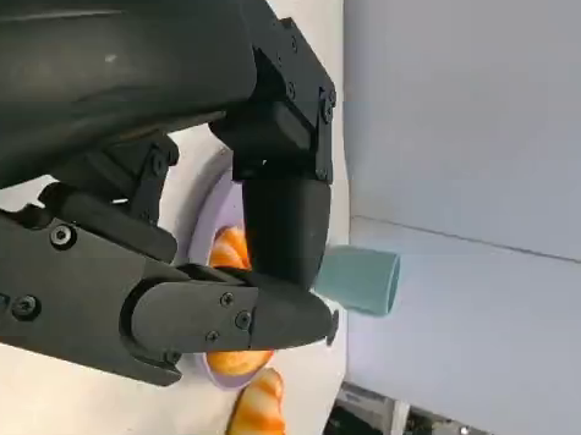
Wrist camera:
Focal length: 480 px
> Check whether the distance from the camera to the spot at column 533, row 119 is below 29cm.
Nope.
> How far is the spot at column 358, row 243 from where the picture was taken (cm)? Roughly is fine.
About 80cm from the camera.
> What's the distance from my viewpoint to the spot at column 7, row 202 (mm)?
Approximately 191mm.
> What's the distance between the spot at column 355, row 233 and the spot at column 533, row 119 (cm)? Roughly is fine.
Roughly 32cm.
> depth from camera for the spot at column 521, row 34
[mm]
Looks like 526mm.
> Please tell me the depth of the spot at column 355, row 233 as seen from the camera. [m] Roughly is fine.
0.79m.
